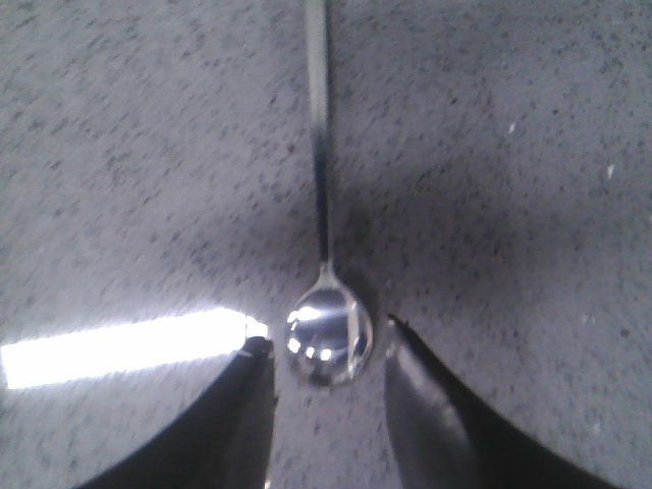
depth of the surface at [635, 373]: 222 mm
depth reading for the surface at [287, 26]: 208 mm
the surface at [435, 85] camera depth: 213 mm
